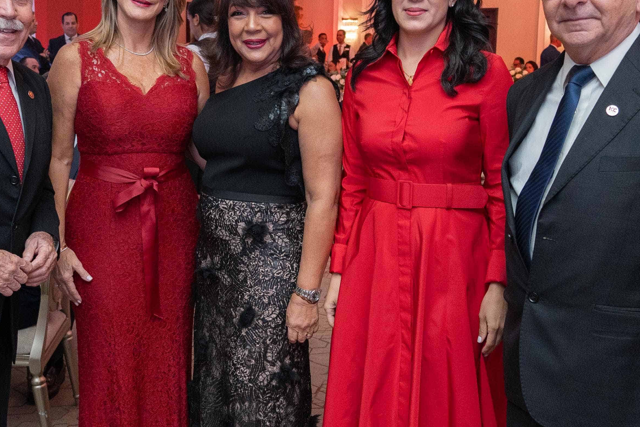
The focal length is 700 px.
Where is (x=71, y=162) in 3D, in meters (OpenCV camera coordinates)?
(-0.88, -0.18, 2.44)

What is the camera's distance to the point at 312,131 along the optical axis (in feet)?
6.73

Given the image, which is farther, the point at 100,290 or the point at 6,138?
the point at 100,290

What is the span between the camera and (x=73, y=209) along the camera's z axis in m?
2.17

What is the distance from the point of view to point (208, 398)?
225cm

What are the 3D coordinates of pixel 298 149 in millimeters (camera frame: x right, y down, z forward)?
(-64, -193, 2096)

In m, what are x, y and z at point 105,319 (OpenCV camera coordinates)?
(-0.66, 0.32, 2.16)

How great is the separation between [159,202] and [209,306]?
36 cm

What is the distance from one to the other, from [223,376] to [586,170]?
1.30 metres

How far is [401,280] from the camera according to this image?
196cm

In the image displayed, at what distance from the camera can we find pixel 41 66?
770cm

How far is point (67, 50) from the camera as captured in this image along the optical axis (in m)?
2.13

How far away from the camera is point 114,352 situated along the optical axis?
2166 mm

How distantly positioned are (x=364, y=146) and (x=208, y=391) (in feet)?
3.02

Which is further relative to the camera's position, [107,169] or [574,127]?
[107,169]

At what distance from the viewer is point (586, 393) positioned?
1443mm

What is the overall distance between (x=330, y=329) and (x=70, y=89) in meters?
2.82

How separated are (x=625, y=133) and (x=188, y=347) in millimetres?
1521

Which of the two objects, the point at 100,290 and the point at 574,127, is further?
the point at 100,290

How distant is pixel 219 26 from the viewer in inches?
85.9

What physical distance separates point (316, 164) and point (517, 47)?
1441 cm
